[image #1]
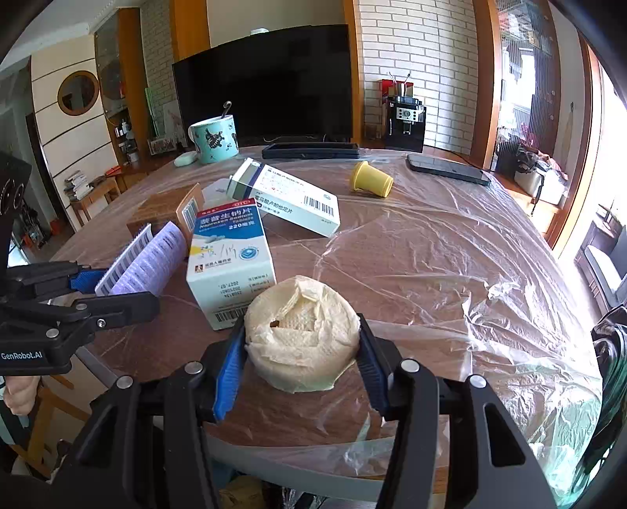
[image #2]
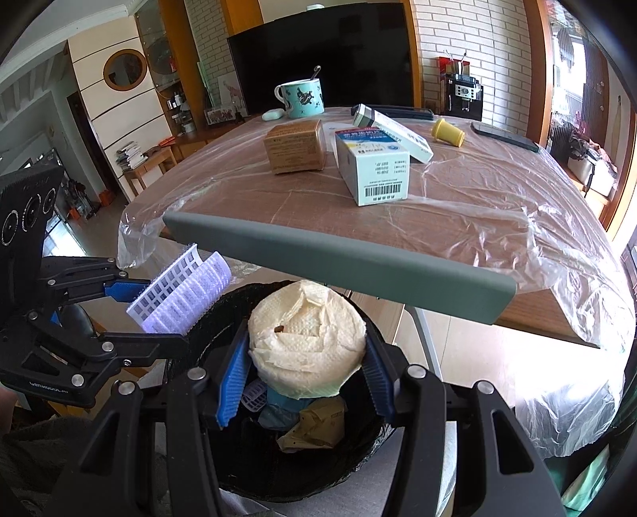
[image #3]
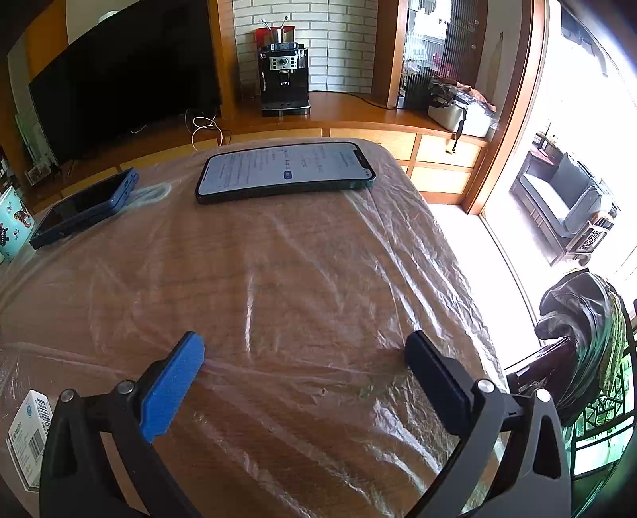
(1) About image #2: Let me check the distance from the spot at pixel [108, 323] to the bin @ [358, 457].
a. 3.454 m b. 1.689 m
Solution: b
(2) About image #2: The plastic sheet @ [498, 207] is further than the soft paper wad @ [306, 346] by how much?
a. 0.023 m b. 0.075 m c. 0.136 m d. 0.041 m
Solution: b
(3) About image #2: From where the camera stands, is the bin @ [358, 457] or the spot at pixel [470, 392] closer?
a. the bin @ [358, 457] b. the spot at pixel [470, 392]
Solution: b
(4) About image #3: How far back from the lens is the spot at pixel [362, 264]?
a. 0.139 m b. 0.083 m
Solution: a
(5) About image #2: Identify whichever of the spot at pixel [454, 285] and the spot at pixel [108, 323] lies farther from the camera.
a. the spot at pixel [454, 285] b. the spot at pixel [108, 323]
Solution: b
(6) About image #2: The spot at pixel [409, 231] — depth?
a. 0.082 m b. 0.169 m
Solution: b
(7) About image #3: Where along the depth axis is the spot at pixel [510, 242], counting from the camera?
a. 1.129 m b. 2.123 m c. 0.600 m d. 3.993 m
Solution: a
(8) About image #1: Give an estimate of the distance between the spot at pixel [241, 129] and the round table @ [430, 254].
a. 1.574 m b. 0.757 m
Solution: a
